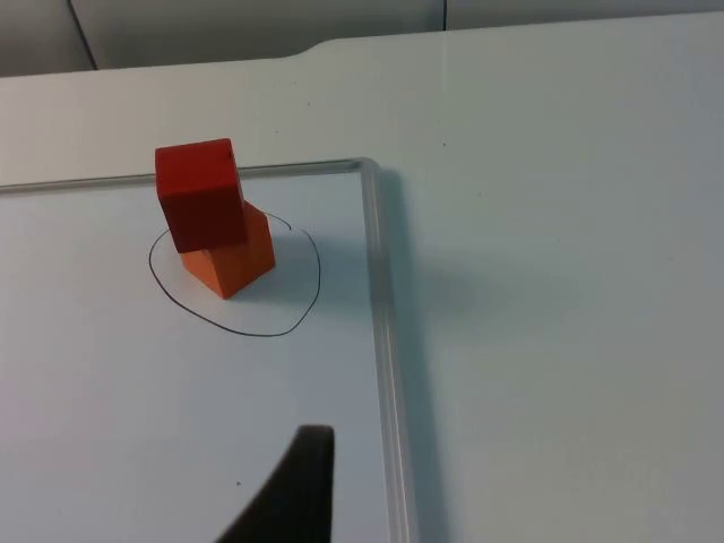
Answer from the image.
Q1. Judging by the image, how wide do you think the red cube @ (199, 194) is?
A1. Roughly 49 millimeters

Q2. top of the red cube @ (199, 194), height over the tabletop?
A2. Roughly 108 millimeters

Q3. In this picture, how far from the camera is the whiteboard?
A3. Roughly 443 millimeters

